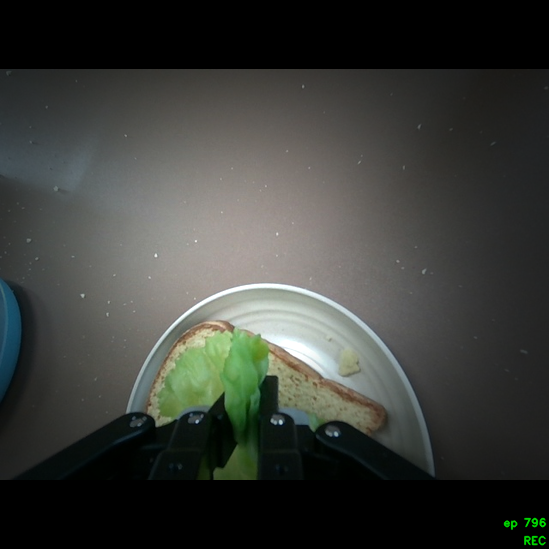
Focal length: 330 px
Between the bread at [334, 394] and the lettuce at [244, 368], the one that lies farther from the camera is the bread.
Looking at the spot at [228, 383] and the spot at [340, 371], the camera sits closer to the spot at [228, 383].
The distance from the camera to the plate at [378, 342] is 7.0 inches.
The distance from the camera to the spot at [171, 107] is 14.1 inches.
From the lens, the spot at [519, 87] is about 8.5 inches away.
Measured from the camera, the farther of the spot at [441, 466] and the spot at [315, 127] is the spot at [315, 127].
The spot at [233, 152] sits 11.9 inches from the camera.
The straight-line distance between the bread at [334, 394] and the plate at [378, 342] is 1.5 inches.
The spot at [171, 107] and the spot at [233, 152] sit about 4.6 inches from each other.
